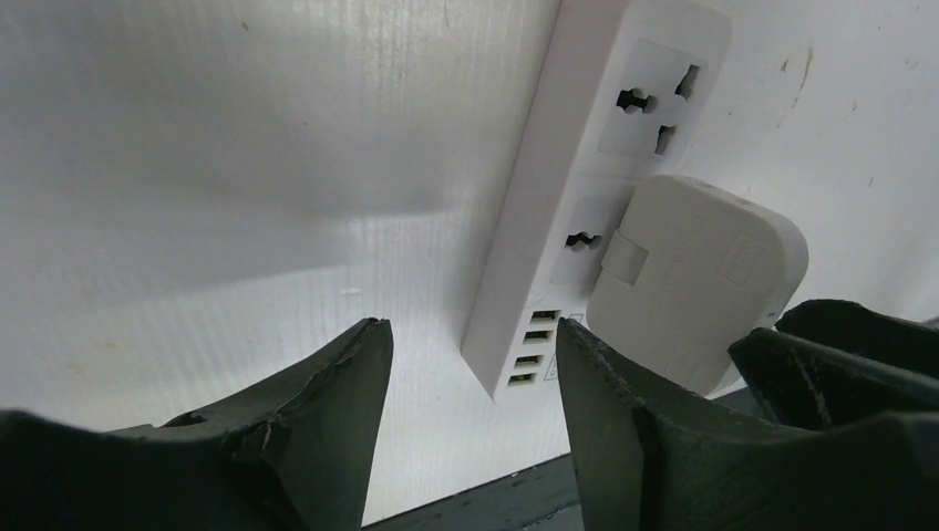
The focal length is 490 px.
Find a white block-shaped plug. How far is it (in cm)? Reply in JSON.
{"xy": [698, 277], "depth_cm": 14.5}
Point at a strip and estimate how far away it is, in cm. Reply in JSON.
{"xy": [559, 210], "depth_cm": 16.3}
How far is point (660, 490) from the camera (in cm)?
6.6
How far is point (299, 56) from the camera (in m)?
0.136
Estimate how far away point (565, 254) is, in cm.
17.4
